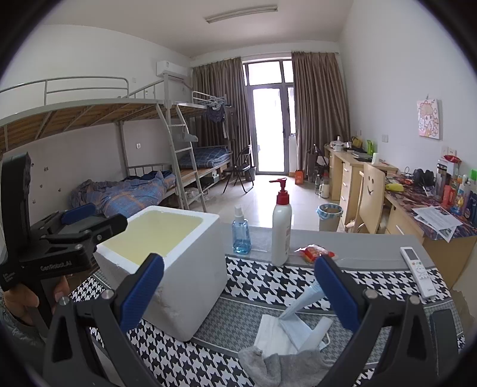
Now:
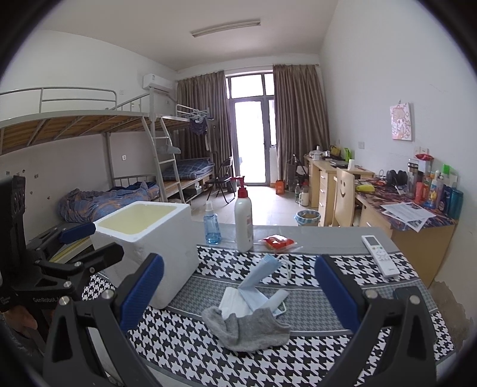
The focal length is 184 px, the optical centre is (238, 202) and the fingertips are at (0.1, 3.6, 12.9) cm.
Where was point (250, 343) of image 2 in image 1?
[292, 384]
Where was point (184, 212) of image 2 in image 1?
[213, 227]
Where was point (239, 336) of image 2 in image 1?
[281, 379]
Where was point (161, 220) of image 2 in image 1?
[188, 239]
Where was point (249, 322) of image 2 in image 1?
[294, 363]
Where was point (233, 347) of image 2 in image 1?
out of view
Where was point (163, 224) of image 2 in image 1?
[191, 246]
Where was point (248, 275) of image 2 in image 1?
[289, 300]
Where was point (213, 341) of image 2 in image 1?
[250, 381]
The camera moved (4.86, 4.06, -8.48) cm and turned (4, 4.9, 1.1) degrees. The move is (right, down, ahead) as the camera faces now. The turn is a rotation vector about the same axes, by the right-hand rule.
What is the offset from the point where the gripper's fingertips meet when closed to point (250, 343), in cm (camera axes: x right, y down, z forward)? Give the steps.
Match in image 1: (292, 384)
Lens distortion: too large to triangulate
Depth by eye ~ 21.5 cm
Right of the camera ~ 1.7 cm
Down from the camera ~ 21.1 cm
From the fingertips = (right, down, depth) - fingertips = (1.7, 21.1, 21.5) - (0.1, 3.6, 12.9) = (1.6, 17.5, 8.6) cm
Between the fingers? no
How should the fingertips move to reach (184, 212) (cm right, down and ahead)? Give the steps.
Match in image 1: (213, 227)
Lens distortion: small
Corrected for the turn = (213, 227) rotated by (-4, -4.9, -1.1) degrees = (197, 241)
Disparity in y = 241 - 212 = 29 px
Pixels from centre = 241 - 202 = 39 px
Depth = (focal length * move down - pixels from centre * move ahead) / disparity = (184 * 4.06 - 39 * (-8.48)) / 29 = (747.04 - (-330.72)) / 29 = 1077.76 / 29 = 37.2 cm
Right of the camera ~ -11.2 cm
Down from the camera ~ 2.1 cm
From the fingertips = (right, down, depth) - fingertips = (-11.2, 2.1, 37.2) - (0.1, 3.6, 12.9) = (-11.3, -1.5, 24.3) cm
Between the fingers? no
